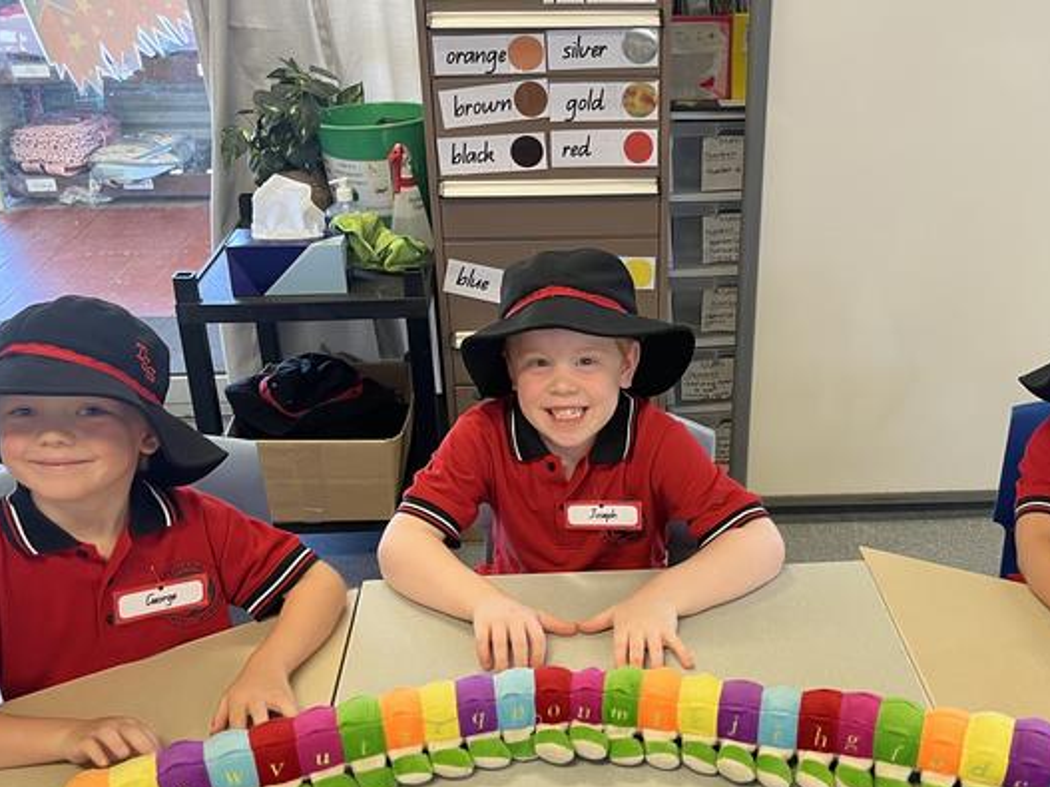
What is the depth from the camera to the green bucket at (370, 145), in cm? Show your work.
Edges: (380, 102), (381, 214)
Real size across the line of sight: about 24.4 cm
Size in pixels = sqrt((381 - 380)^2 + (214 - 102)^2) = 112 px
Focal length: about 1090 px
Distance from the camera = focal length * real size / size in pixels = 1090 * 24.4 / 112 = 237.5 cm
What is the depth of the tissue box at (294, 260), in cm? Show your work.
Edges: (226, 262), (348, 262)
Real size across the line of sight: about 24.7 cm
Size in pixels = 348 - 226 = 122 px
Distance from the camera = focal length * real size / size in pixels = 1090 * 24.7 / 122 = 220.7 cm
